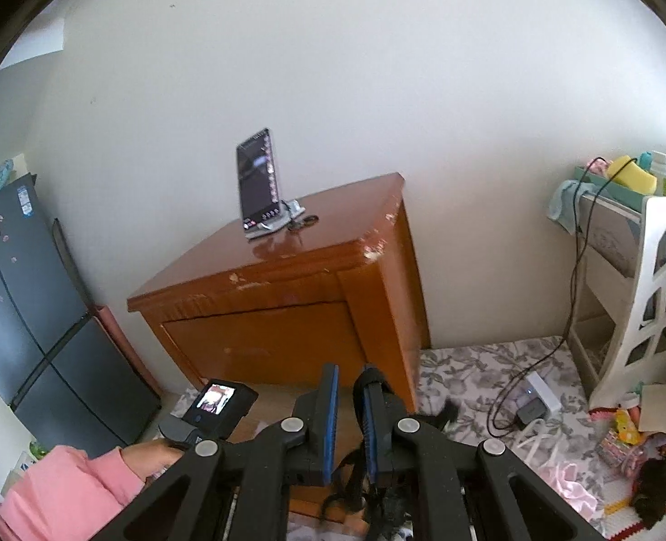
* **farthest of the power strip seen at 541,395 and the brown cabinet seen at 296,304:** the power strip
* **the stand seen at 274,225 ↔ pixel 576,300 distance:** 73.5 centimetres
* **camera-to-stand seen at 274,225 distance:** 38.4 centimetres
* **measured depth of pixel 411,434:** 6.5 centimetres
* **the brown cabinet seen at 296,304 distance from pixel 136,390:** 174.8 centimetres
